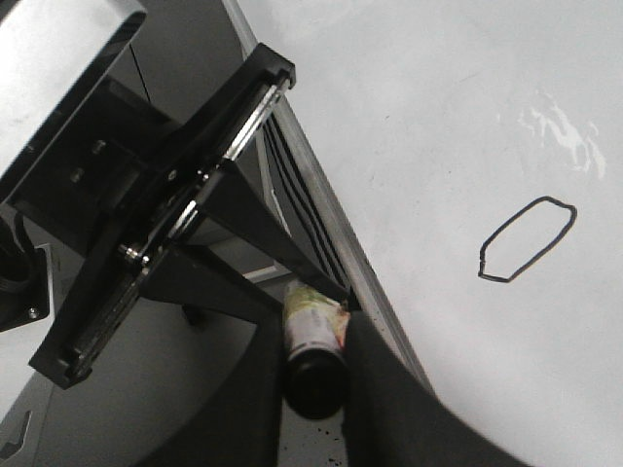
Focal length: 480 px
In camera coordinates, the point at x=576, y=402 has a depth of 21 centimeters.
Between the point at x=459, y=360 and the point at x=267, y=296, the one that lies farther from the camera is the point at x=459, y=360.
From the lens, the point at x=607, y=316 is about 21 centimeters away.
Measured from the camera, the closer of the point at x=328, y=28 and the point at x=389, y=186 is the point at x=389, y=186.
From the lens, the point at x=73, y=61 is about 12 centimeters away.
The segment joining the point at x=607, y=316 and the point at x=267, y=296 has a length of 15 centimeters.
